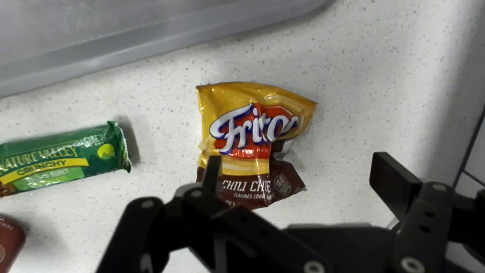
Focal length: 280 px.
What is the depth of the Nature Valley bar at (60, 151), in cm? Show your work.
True size ≈ 4.2 cm
Edge pixels: (57, 134), (66, 181)
Size in the image = √((66 − 57)² + (181 − 134)²) = 48 px
Distance = focal length × true size / size in the image = 280 × 4.2 / 48 = 24.5 cm
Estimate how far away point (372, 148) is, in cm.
33.0
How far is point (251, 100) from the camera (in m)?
0.245
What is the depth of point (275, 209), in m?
0.345
